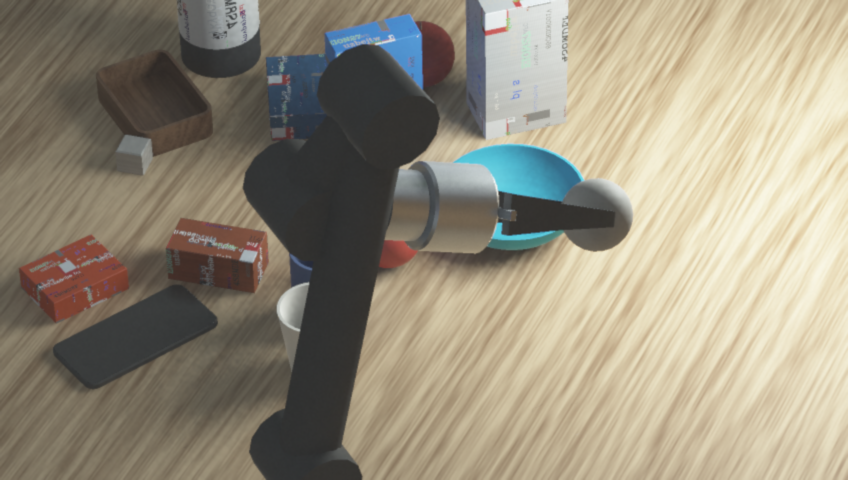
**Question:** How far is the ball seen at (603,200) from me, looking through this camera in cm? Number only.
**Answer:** 300

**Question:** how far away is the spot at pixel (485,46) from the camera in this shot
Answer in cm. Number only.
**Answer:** 346

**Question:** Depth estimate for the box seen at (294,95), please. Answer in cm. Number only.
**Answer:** 355

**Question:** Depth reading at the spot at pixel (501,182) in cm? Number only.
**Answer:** 348

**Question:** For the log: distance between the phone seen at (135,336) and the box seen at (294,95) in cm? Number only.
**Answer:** 38

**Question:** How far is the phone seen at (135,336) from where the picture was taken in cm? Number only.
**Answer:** 331

